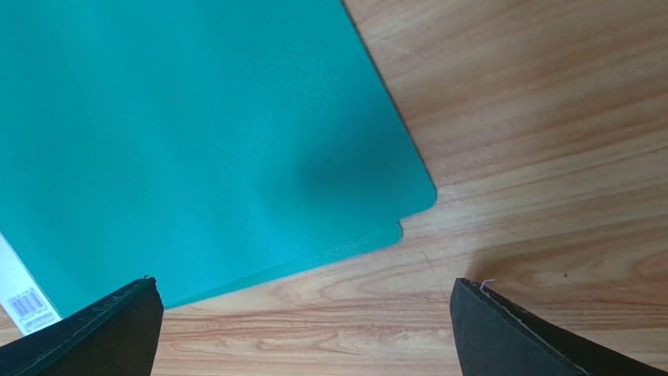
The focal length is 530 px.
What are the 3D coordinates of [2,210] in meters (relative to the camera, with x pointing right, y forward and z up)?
(-0.157, 0.243, -0.011)

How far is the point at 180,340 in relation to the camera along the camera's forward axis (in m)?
0.229

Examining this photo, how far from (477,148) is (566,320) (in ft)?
0.176

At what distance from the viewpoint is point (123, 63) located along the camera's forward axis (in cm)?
17.7

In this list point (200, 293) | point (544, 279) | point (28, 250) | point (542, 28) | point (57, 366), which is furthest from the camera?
point (28, 250)

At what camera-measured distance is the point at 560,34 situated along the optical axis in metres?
0.122

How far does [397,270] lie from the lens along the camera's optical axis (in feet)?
0.538

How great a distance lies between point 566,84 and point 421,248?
59mm

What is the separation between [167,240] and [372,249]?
3.32 inches

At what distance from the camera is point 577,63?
12.2 centimetres

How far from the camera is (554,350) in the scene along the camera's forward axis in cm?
8.9

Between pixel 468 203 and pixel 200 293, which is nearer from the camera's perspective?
pixel 468 203

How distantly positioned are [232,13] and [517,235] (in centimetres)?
10.0

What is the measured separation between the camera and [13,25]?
0.193 meters

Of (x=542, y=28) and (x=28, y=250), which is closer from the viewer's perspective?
(x=542, y=28)

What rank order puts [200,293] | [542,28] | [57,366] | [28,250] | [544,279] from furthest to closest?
1. [28,250]
2. [200,293]
3. [544,279]
4. [542,28]
5. [57,366]

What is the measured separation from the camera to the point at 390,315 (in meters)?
0.172

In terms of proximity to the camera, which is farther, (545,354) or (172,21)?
(172,21)

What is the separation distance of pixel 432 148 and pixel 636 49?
0.050 metres

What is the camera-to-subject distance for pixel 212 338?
0.714ft

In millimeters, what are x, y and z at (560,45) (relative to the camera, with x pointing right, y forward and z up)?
(50, 123, 31)

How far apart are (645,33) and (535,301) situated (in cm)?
7.2

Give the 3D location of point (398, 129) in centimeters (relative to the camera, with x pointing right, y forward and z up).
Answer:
(1.7, 14.6, 1.5)
